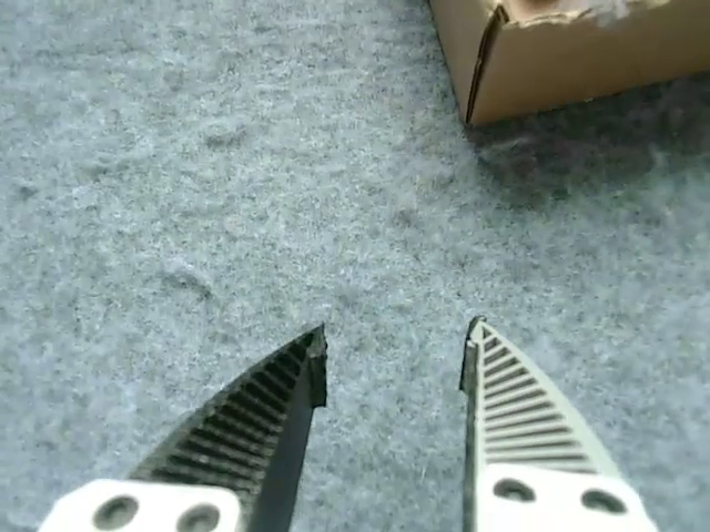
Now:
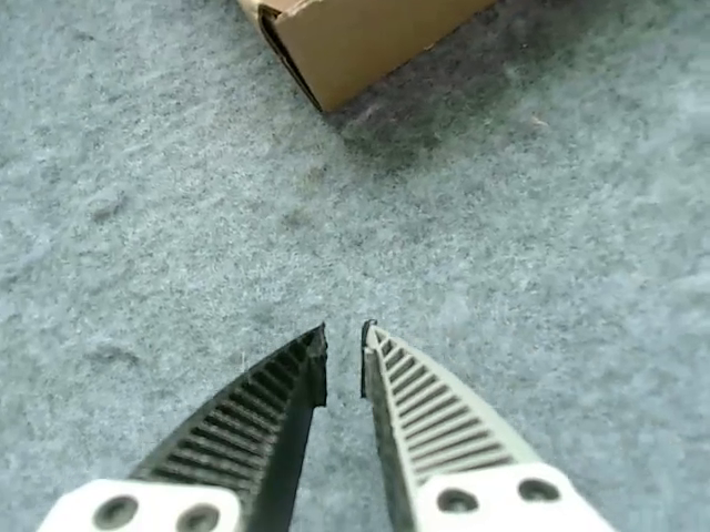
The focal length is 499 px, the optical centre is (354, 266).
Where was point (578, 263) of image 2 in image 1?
[659, 356]
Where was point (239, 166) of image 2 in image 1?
[367, 145]
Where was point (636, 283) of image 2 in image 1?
[705, 394]
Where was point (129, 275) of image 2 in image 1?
[226, 211]
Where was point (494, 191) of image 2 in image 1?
[605, 261]
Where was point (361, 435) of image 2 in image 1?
[408, 444]
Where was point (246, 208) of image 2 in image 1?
[363, 189]
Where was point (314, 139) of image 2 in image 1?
[449, 147]
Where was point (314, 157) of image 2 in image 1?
[443, 166]
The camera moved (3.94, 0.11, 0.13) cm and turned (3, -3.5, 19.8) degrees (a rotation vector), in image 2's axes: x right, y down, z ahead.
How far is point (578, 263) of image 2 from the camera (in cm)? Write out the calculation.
Match in image 1: (659, 356)
Lens distortion: small
Without the rotation = (659, 356) rotated by (-3, 3.5, -19.8) degrees = (722, 267)
Shift in x = 722 - 578 = 144 px
Pixels from centre = 722 - 354 = 368 px
Depth = (focal length * move right - pixels from centre * move ahead) / shift = (499 * 3.94 - 368 * 0.13) / 144 = (1966.06 - 47.84) / 144 = 1918.22 / 144 = 13.3 cm
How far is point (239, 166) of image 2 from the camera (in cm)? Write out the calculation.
Match in image 1: (367, 145)
Lens distortion: small
Without the rotation = (367, 145) rotated by (-3, 3.5, -19.8) degrees = (360, 169)
Shift in x = 360 - 239 = 121 px
Pixels from centre = 360 - 354 = 6 px
Depth = (focal length * move right - pixels from centre * move ahead) / shift = (499 * 3.94 - 6 * 0.13) / 121 = (1966.06 - 0.78) / 121 = 1965.28 / 121 = 16.2 cm
